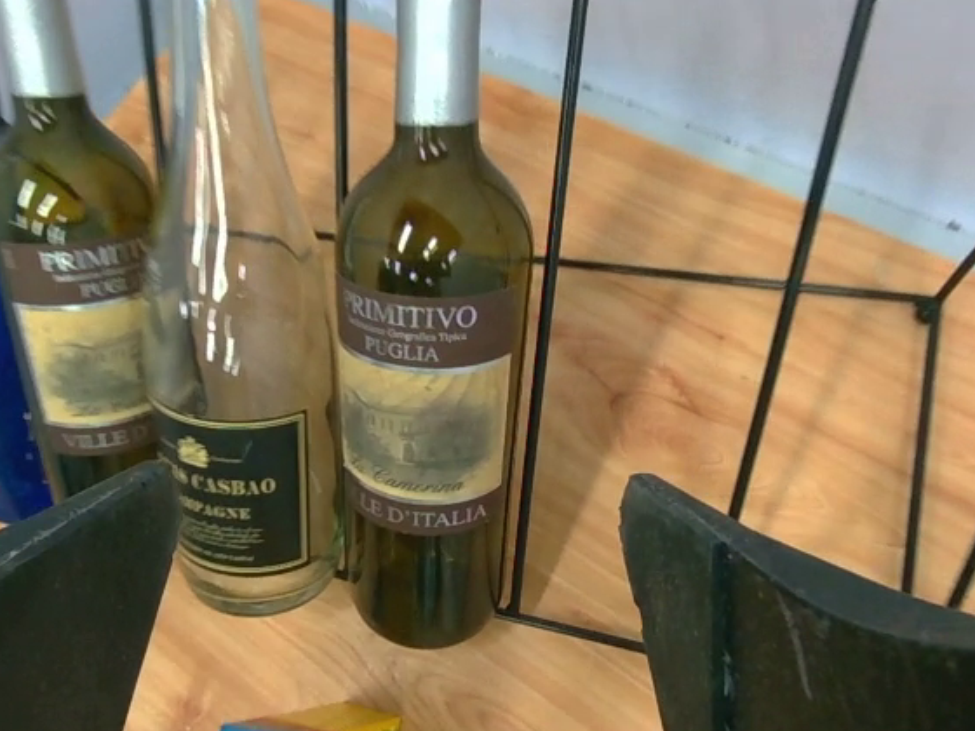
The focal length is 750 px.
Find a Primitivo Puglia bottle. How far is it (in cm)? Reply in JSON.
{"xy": [437, 378], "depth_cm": 26.5}
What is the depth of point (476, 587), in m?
0.322
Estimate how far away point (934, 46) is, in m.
0.328
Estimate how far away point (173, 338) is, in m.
0.288
